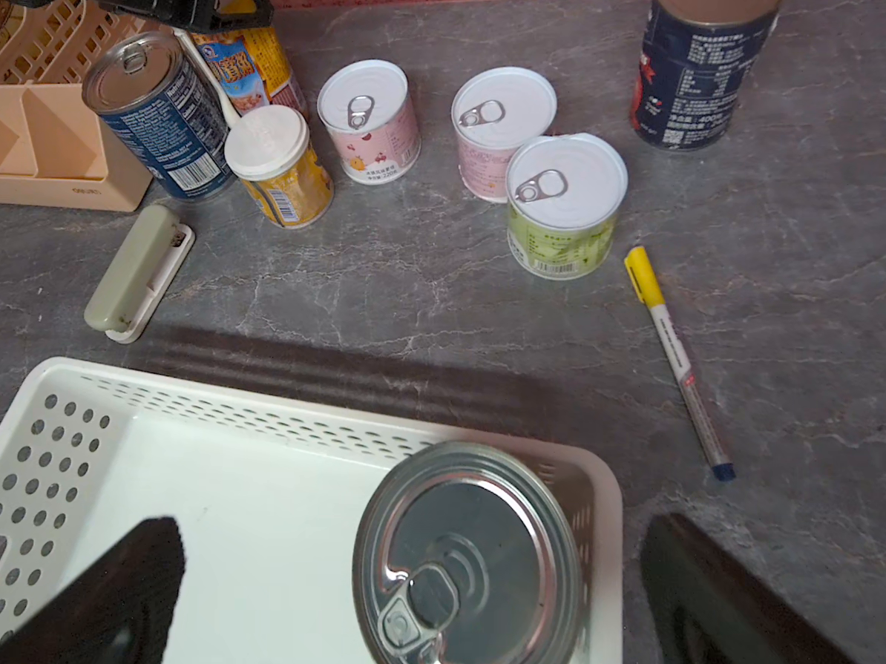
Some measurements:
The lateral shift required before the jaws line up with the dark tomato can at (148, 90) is 199 millimeters to the left.
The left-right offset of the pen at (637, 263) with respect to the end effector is 157 millimeters to the right.
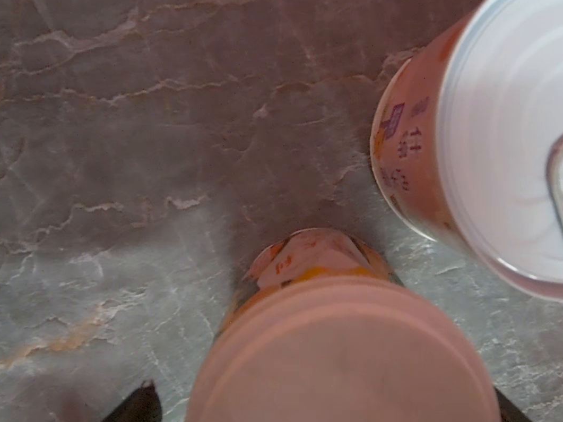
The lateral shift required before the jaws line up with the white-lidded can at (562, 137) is 57 millimeters to the right.
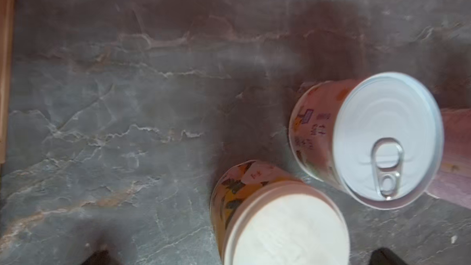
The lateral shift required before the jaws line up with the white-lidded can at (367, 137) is 73 millimeters to the right.
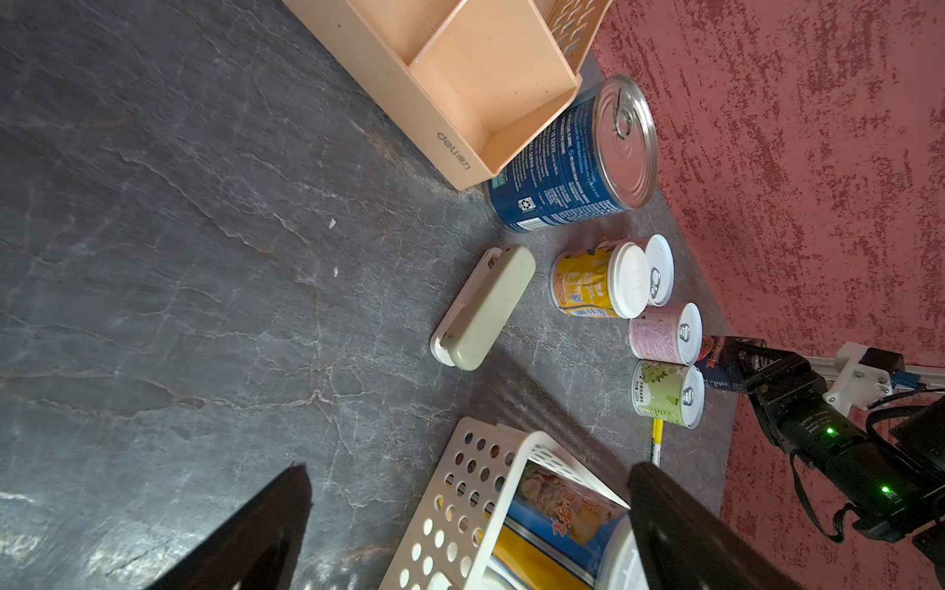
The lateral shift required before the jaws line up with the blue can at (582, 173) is 76 millimeters to the right.
